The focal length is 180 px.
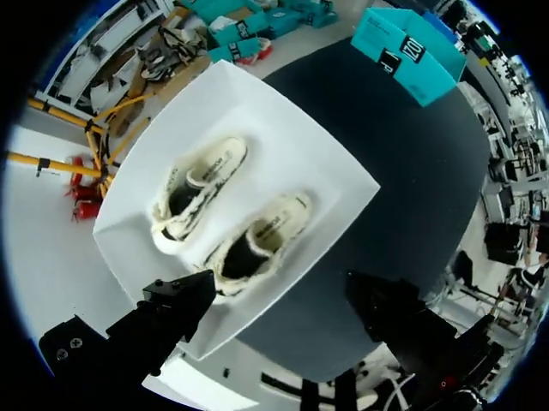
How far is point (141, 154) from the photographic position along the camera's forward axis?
0.220 m

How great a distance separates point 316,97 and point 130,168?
38.6 centimetres

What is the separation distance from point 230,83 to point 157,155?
0.180 metres

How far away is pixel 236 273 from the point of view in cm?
26.3

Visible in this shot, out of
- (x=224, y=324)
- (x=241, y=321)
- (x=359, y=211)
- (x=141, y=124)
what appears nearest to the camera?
(x=359, y=211)

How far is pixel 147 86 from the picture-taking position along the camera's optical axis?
99.6cm

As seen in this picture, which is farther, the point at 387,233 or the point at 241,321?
the point at 387,233

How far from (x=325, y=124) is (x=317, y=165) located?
4.22 inches

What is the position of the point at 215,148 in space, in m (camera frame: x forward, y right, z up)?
(0.303, -0.116, 0.113)

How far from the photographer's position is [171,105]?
20.1 cm

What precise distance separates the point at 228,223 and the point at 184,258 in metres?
0.128

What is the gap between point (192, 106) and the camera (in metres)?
0.237

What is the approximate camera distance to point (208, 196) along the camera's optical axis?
0.259 m

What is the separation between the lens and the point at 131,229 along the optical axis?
0.271 meters

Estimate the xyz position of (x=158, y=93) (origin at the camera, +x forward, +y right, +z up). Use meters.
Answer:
(1.054, -1.044, 1.009)

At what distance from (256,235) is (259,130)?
201 millimetres

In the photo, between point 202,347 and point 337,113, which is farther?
point 337,113

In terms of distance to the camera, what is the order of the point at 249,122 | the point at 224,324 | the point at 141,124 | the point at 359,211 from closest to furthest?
the point at 359,211
the point at 224,324
the point at 249,122
the point at 141,124

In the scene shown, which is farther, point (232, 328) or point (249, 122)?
point (249, 122)

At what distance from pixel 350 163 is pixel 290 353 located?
1.411 feet

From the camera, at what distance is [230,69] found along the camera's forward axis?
8.36 inches

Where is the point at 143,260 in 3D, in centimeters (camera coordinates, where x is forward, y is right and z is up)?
(26.5, -25.9, -9.6)

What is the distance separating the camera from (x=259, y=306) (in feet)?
0.707
